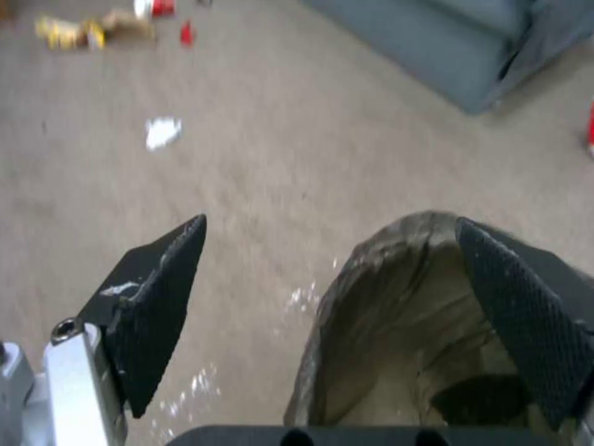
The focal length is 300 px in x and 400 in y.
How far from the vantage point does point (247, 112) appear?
0.799m

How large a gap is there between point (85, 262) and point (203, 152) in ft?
0.963

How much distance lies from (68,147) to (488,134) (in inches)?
40.70

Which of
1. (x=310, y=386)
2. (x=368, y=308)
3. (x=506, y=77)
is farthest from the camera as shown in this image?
(x=506, y=77)

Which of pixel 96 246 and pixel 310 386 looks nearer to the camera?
pixel 310 386

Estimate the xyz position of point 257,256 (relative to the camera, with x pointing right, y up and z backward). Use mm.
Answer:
(-72, -40, -558)

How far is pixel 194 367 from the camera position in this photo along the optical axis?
448 mm

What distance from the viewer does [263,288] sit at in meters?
0.526

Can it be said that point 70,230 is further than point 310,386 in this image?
Yes

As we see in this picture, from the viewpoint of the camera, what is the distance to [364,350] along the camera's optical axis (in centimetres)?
32.7

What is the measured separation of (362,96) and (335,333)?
719 millimetres

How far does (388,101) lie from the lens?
857mm

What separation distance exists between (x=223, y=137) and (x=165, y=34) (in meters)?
0.504

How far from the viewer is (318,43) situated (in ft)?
3.380

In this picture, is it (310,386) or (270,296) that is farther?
(270,296)

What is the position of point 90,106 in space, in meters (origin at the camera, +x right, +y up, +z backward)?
(-0.538, 0.235, -0.781)

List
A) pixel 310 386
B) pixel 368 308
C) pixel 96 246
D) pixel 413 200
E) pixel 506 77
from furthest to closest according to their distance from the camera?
pixel 506 77 > pixel 413 200 > pixel 96 246 > pixel 368 308 > pixel 310 386

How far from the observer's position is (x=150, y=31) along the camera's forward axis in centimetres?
98.8

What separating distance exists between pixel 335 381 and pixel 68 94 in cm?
90.3

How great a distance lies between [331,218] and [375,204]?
10.3 centimetres

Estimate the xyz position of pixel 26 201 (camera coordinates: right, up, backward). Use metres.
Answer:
(-0.539, 0.040, -0.600)

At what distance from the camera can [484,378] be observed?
31.8 cm

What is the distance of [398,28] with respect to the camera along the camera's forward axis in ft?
3.001
